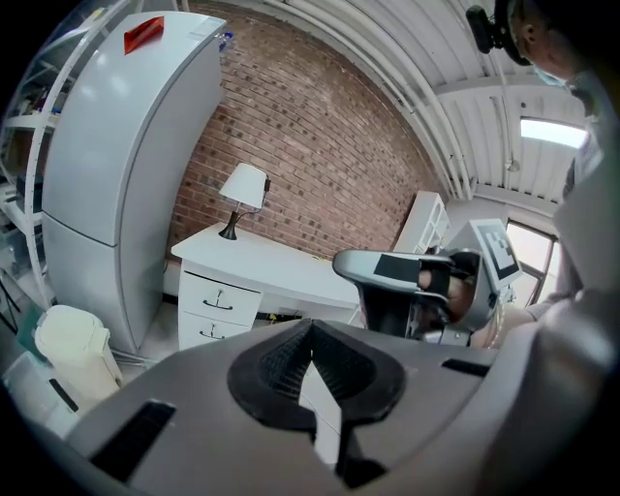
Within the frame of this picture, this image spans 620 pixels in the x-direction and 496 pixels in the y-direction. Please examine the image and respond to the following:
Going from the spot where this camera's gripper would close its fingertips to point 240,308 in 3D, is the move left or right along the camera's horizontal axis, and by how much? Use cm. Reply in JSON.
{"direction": "left", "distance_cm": 29.4}

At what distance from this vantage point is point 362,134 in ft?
3.636

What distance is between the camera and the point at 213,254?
48.9cm

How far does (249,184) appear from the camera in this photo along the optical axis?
1.992ft

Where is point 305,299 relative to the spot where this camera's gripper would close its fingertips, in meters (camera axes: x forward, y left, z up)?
(0.476, 0.027, -0.166)

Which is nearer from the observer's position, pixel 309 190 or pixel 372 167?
pixel 309 190

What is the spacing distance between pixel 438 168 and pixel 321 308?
2649 mm

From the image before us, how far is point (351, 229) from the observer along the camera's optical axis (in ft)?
4.584

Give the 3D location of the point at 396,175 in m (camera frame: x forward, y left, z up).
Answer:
(1.425, -0.977, 0.806)

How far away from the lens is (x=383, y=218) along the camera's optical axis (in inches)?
60.36

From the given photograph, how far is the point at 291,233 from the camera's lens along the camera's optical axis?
45.96 inches

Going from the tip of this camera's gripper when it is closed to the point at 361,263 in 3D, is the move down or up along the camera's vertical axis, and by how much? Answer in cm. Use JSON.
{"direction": "up", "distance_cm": 3.7}

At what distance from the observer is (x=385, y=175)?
4.455 ft

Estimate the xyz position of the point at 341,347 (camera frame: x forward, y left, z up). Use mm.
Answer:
(73, -18, -57)

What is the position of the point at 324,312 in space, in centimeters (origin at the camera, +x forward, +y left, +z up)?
(102.0, -10.1, -48.1)

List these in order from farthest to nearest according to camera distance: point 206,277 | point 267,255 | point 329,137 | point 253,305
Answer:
point 329,137
point 267,255
point 253,305
point 206,277

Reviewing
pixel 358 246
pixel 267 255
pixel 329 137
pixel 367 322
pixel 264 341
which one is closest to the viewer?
pixel 264 341

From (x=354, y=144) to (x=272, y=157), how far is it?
0.731 meters

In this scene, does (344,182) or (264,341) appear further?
(344,182)

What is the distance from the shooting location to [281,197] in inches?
40.97

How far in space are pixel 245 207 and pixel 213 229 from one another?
30.4 cm

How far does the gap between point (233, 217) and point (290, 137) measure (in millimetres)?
721

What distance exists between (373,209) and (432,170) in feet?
4.789

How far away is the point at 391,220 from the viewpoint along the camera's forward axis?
1.607 m

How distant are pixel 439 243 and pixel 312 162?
2164 mm

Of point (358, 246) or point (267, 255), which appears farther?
point (358, 246)

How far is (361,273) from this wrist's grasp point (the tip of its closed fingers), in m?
0.055
